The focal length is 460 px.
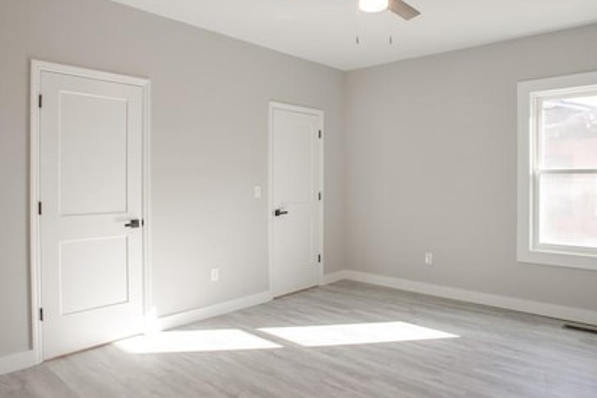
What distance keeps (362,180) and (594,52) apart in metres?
2.78

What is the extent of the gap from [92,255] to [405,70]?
393cm

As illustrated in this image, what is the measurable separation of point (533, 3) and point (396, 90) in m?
1.99

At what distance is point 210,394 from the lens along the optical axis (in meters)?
2.87

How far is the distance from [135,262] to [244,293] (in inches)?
50.8

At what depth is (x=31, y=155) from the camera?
126 inches

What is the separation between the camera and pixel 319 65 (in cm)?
559

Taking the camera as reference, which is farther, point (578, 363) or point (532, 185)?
point (532, 185)

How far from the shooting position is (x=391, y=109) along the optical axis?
5.53m

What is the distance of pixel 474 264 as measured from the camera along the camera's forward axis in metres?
4.93

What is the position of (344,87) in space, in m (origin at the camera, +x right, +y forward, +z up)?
(0.60, 5.98, 1.48)

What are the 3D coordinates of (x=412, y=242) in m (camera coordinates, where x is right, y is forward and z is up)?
(1.35, 5.43, -0.51)

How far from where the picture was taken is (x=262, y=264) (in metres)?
4.97

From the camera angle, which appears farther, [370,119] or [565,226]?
[370,119]

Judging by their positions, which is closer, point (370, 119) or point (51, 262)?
point (51, 262)

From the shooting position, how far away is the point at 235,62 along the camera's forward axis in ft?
15.0

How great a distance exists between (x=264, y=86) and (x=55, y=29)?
2.13 m

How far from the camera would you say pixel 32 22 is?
126 inches

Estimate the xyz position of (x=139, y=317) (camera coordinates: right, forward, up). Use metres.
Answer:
(-1.35, 3.92, -1.01)

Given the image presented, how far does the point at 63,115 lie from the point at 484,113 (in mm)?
3983

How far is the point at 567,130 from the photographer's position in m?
4.36

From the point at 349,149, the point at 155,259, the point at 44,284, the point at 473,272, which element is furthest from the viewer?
the point at 349,149

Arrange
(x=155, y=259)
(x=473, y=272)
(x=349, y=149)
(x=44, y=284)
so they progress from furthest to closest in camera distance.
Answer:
(x=349, y=149)
(x=473, y=272)
(x=155, y=259)
(x=44, y=284)
